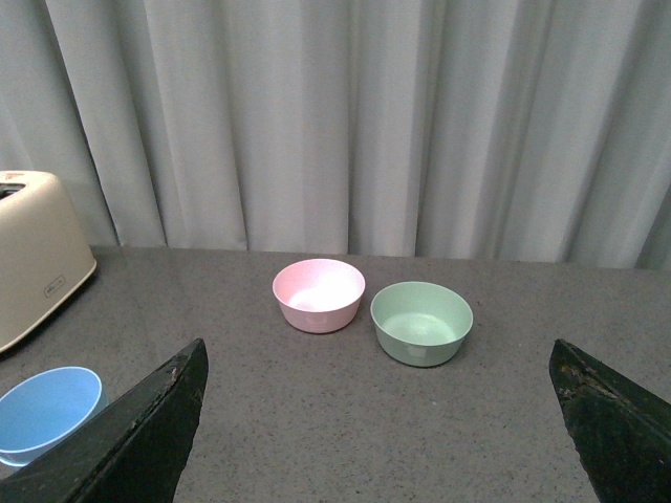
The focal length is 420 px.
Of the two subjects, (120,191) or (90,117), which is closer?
(90,117)

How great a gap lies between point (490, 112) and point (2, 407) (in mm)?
632

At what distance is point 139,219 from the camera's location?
69.7 cm

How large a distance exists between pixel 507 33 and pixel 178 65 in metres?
0.432

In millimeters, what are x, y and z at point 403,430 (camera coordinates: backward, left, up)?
(-406, -65, -170)

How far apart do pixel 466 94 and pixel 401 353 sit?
380 mm

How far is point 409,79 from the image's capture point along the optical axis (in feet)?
1.836

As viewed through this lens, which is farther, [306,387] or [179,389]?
[306,387]

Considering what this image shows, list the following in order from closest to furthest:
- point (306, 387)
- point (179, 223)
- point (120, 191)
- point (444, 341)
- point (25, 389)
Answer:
point (25, 389), point (306, 387), point (444, 341), point (120, 191), point (179, 223)

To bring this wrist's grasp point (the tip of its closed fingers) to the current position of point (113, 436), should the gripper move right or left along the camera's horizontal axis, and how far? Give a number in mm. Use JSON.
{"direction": "left", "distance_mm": 44}

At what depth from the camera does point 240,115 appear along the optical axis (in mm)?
622

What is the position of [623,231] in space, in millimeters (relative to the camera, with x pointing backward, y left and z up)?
(-676, -469, 42)

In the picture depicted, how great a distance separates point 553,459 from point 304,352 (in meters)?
0.276

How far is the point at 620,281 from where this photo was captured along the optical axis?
2.097ft

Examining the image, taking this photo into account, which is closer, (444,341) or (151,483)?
(151,483)

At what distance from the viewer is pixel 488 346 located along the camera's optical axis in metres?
0.511

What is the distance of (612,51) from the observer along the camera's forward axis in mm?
538

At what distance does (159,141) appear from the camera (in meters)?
0.637

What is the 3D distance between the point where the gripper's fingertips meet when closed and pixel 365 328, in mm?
447

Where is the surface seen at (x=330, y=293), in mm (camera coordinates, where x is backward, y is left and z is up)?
(-599, 8, -53)

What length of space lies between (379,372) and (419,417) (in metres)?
0.072

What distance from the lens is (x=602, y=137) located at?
0.600 meters

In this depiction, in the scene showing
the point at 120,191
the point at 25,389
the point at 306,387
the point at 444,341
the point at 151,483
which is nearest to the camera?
the point at 151,483

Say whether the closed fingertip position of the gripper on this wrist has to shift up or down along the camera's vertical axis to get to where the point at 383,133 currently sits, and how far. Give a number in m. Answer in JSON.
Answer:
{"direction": "up", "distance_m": 0.203}

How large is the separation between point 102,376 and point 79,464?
0.480 meters

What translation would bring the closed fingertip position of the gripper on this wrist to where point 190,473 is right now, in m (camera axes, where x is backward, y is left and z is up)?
(-0.269, 0.138, -0.171)

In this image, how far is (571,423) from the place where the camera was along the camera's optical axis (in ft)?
0.299
